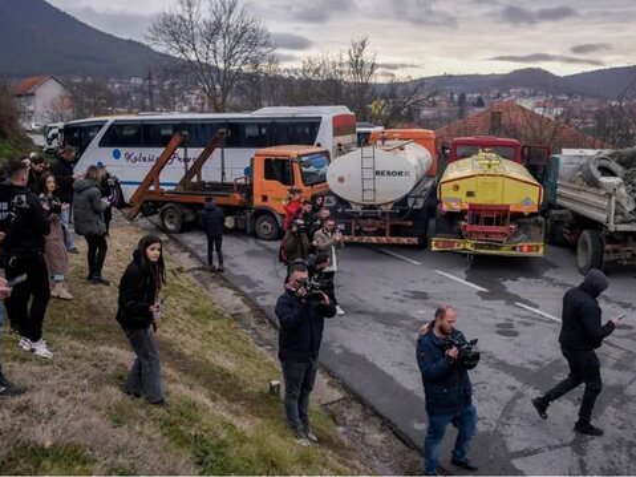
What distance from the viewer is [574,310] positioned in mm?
6262

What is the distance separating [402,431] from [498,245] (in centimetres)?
730

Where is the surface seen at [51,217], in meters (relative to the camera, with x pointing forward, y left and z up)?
(7.54, 3.09, 0.25)

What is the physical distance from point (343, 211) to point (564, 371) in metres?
7.65

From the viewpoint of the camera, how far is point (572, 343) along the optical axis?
20.7 feet

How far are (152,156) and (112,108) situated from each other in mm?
55873

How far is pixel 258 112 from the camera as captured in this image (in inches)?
884

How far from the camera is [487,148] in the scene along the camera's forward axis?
1691 cm

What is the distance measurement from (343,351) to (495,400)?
2.32 meters

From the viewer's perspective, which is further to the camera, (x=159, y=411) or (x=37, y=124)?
(x=37, y=124)

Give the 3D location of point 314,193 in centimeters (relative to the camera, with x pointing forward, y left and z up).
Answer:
(1618, 10, 113)

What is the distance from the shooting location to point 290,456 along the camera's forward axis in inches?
212

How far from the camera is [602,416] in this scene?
6.94 m

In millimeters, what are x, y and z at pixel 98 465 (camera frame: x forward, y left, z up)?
(4433, 1496, -1551)

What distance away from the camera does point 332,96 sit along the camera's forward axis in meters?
44.0

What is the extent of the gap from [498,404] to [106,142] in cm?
1906

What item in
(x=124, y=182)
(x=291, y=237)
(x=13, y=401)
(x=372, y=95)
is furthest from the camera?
(x=372, y=95)

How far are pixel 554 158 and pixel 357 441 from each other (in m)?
12.1

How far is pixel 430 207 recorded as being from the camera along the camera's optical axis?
680 inches

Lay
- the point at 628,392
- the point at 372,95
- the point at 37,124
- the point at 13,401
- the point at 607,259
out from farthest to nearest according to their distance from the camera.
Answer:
the point at 37,124 > the point at 372,95 > the point at 607,259 > the point at 628,392 > the point at 13,401

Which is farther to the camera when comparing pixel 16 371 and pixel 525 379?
pixel 525 379

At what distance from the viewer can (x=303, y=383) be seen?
6.01 meters

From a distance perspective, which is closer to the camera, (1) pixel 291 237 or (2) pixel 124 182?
(1) pixel 291 237
